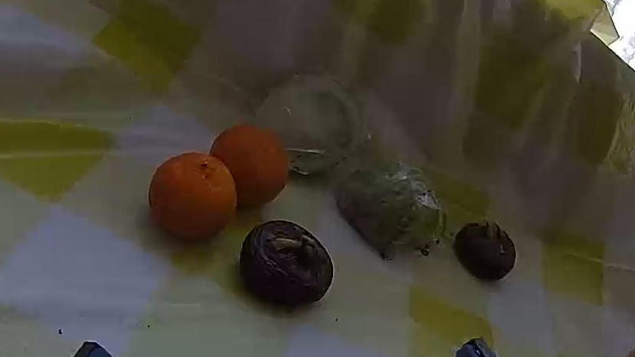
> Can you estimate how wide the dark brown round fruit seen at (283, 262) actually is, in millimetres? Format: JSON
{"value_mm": 40}
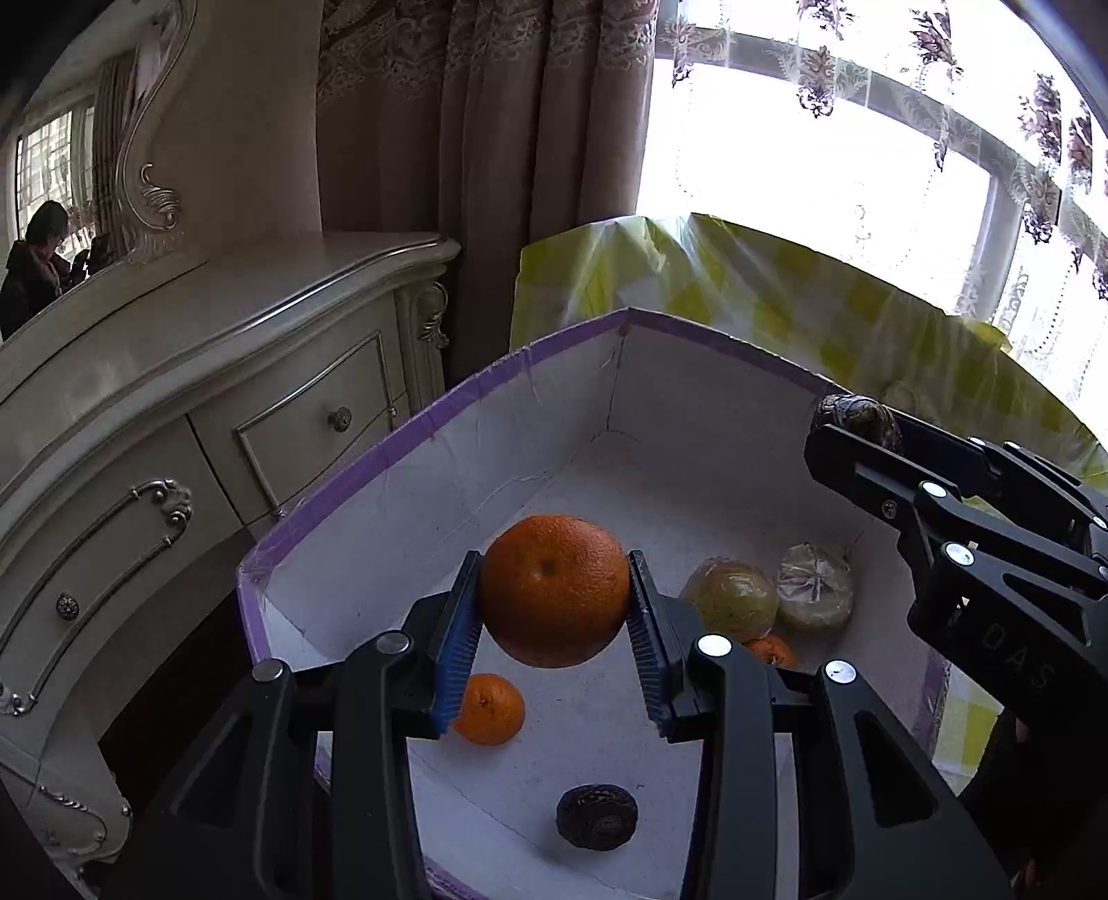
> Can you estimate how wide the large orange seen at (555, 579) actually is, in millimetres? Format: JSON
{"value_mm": 36}
